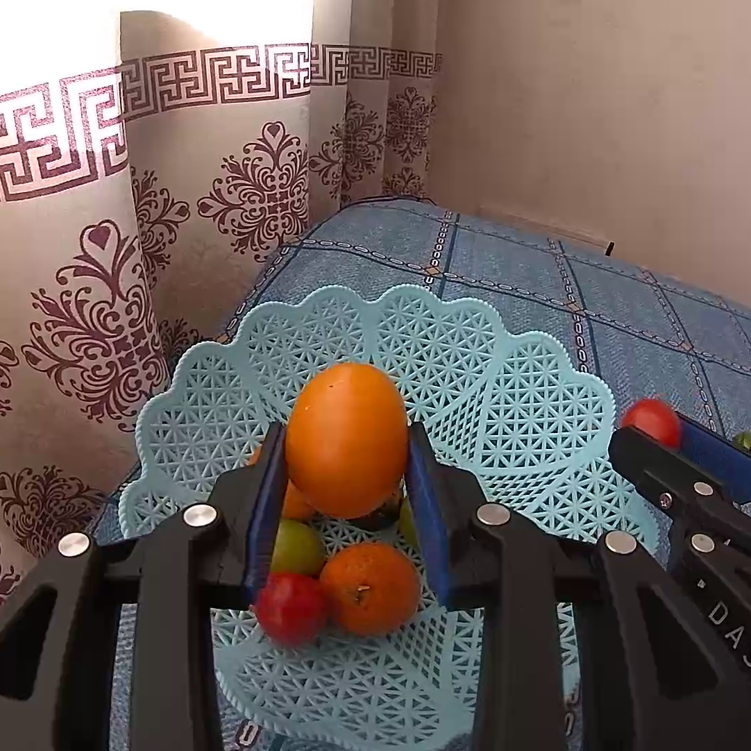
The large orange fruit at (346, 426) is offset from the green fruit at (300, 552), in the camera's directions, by 0.7 inches right, 2.4 inches up and 1.6 inches back.
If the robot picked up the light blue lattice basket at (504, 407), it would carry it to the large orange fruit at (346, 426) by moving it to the left in the frame.
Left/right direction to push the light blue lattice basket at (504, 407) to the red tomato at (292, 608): left.
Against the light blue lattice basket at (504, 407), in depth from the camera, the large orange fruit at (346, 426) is closer.
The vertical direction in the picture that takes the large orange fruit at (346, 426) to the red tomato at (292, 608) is down.
